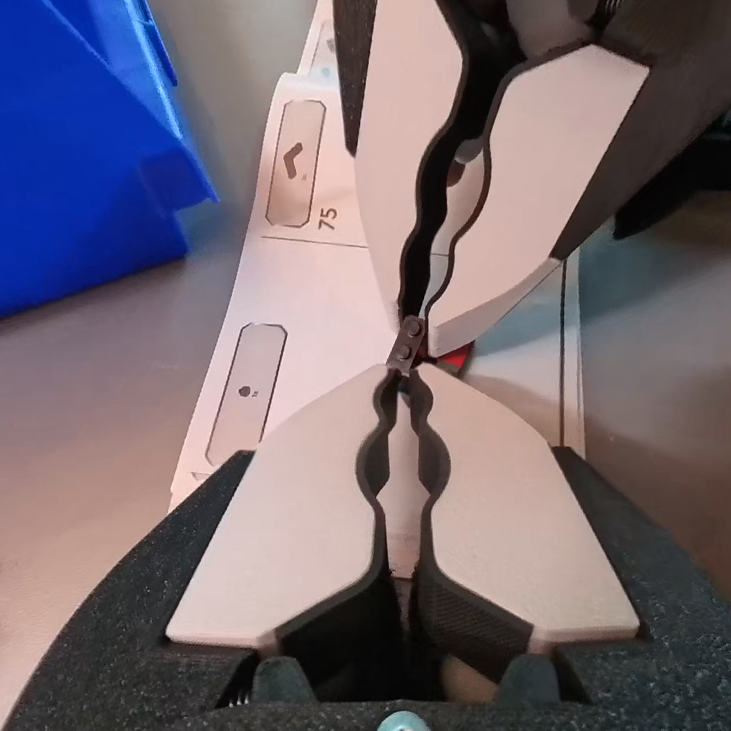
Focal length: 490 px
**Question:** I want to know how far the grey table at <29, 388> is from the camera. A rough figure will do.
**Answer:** ~18 cm

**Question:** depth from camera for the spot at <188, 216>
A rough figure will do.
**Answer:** ~21 cm

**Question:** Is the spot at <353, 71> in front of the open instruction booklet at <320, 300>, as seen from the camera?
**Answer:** Yes

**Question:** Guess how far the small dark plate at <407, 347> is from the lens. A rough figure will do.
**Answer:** ~16 cm

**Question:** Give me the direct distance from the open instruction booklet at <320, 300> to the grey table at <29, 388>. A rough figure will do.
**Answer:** ~11 cm

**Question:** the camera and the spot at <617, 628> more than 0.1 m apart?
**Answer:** No

